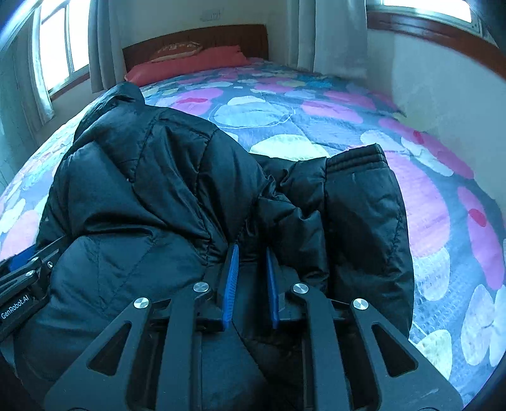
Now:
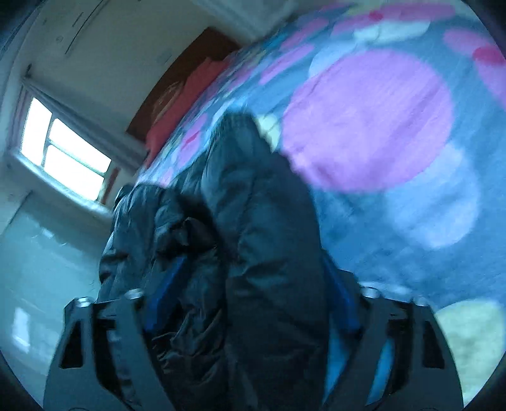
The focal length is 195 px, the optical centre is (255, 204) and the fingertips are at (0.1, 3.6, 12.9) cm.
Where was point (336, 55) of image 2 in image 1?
[387, 144]
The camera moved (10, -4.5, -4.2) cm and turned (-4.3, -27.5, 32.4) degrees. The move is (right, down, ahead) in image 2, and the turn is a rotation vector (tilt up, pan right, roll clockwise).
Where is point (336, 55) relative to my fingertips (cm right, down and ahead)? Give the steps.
Match in image 1: (387, 144)
Lens distortion: too large to triangulate
Depth ≈ 16.6 cm
Right of the camera ≈ 9.7 cm
Down from the camera ≈ -17.8 cm
Offset = (right, down, depth) - fingertips = (9.7, -17.8, 16.6) - (0.1, 3.6, 12.9) = (9.6, -21.4, 3.7) cm
Between the fingers? no
